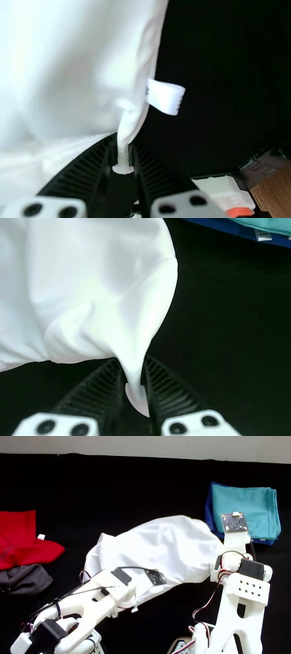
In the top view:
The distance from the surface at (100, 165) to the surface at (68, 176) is 1.8 cm.
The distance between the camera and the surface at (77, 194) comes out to 9.9 cm.
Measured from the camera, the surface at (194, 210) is 8.5 cm away.
